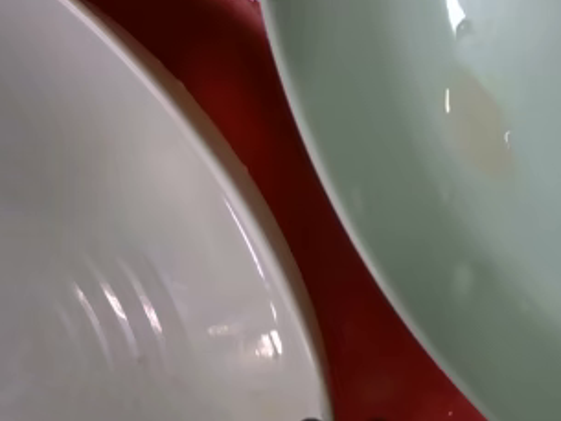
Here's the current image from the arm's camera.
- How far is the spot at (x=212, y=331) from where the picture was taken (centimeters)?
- 11 cm from the camera.
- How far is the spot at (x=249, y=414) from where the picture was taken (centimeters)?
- 11 cm from the camera.
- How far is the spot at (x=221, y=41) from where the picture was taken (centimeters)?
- 10 cm from the camera.
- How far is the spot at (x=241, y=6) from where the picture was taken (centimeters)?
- 10 cm from the camera.
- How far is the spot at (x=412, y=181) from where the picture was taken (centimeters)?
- 9 cm from the camera.
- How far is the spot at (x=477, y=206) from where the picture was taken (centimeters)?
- 8 cm from the camera.
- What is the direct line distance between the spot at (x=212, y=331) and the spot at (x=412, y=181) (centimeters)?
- About 5 cm.
